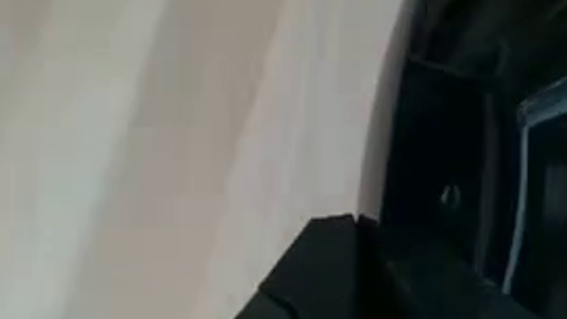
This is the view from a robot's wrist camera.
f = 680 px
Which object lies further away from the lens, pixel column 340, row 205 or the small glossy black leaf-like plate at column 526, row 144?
pixel column 340, row 205
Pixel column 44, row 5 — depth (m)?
~0.268 m
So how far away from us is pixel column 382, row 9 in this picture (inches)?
~9.9 in
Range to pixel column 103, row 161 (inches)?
~9.9 in
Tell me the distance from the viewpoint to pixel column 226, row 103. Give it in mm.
~251 mm
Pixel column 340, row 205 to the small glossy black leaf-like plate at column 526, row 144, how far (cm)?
~12.9 cm
